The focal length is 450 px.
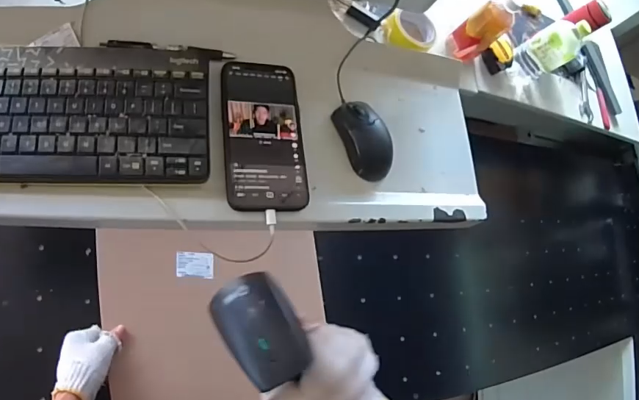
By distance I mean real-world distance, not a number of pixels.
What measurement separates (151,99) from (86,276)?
1.245ft

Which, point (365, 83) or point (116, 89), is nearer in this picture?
point (116, 89)

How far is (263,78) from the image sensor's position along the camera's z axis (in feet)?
1.527

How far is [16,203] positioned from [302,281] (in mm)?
507

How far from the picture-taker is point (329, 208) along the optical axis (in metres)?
0.452

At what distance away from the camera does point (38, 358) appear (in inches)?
22.29

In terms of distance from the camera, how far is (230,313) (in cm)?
36.3

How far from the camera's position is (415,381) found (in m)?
0.811

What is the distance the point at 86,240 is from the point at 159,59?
363 mm

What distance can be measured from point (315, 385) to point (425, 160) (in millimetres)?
293

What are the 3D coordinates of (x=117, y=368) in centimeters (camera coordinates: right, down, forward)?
(-28.4, 24.1, 56.5)

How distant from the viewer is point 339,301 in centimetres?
77.9

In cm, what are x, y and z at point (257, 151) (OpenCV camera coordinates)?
(-6.0, -4.7, 43.5)

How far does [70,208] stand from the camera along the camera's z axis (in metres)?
0.344

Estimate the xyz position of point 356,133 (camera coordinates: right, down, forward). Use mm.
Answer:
(40, -71, 478)

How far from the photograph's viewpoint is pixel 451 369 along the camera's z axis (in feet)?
2.755

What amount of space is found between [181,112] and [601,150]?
1.543 m

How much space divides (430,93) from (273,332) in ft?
1.216

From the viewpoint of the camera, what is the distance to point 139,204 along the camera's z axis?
1.230 ft
